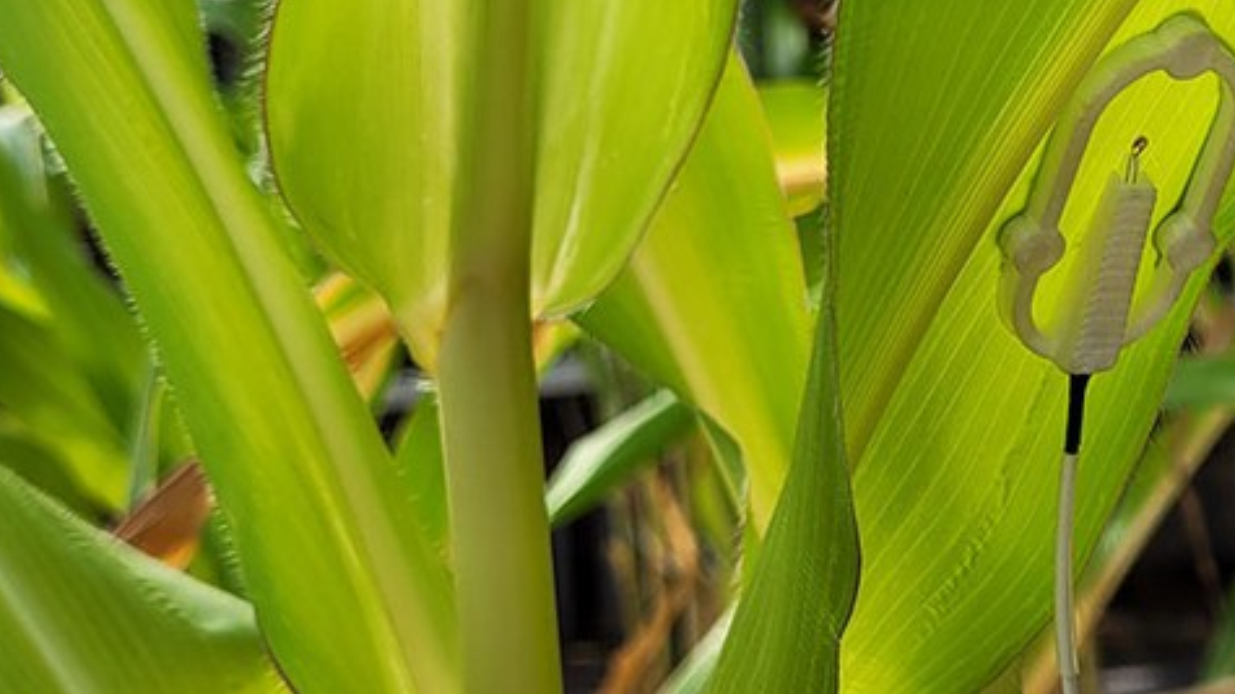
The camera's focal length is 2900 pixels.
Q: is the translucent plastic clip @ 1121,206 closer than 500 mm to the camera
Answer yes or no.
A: Yes.
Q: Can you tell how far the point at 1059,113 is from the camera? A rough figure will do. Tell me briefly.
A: 368 mm from the camera.
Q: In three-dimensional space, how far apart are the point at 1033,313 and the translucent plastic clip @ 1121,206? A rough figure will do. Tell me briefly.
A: It comes to 20 mm.
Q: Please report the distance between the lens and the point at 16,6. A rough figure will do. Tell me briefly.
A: I'd say 390 mm.
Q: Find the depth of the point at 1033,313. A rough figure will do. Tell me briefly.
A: That's 381 mm.
